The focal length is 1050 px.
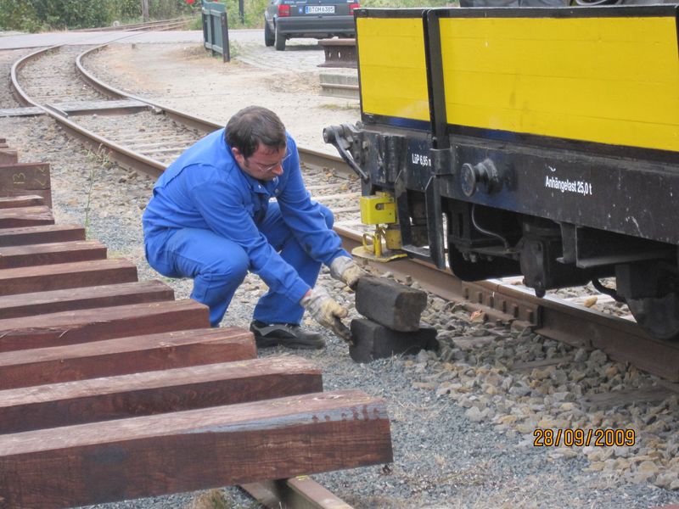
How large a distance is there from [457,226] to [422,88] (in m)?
0.68

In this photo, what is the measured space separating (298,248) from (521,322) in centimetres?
119

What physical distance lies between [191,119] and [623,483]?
36.2 feet

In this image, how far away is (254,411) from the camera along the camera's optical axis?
2.88 meters

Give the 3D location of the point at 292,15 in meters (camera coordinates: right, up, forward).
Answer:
(-1.08, 5.49, 24.22)

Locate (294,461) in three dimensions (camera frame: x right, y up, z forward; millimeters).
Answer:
(-123, -561, 2859)

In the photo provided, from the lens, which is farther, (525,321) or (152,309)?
(525,321)

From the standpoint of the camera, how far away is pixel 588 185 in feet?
11.7

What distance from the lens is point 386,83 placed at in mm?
4824

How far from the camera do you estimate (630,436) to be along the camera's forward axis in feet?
12.6

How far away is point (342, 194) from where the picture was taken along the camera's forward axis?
9023 mm

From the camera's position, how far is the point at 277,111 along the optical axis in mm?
15438

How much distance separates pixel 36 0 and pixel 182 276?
4439cm

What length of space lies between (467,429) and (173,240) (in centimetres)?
182

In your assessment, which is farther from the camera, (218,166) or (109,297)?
(218,166)

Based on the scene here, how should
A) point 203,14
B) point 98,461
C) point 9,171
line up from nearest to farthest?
1. point 98,461
2. point 9,171
3. point 203,14

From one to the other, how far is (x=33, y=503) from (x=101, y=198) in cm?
748

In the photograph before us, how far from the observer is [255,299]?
6285 millimetres

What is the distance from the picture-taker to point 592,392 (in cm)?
441

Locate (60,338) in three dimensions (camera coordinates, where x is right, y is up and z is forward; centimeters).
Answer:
(-93, -28, 351)

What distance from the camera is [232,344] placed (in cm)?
342

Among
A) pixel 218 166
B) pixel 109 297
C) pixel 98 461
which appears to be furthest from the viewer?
pixel 218 166

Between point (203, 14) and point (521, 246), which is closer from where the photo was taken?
point (521, 246)
